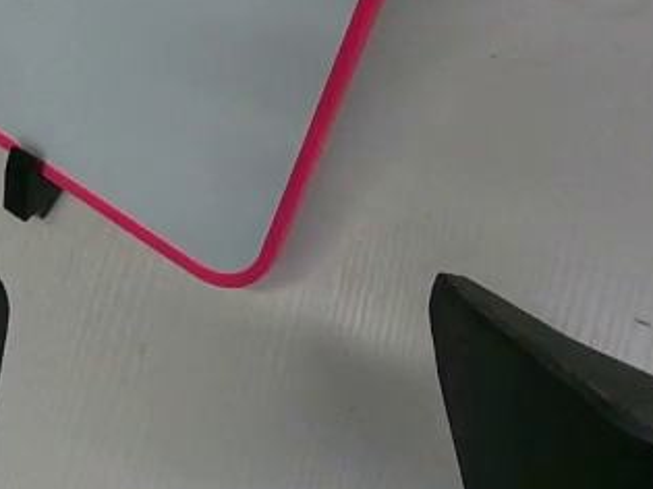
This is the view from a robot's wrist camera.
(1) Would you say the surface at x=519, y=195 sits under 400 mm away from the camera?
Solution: Yes.
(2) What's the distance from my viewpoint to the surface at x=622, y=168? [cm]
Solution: About 31.0 cm.
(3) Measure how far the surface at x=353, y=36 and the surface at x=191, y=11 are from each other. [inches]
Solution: About 2.2 in.
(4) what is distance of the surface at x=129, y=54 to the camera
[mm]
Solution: About 271 mm.
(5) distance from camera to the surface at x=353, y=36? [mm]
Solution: About 233 mm.
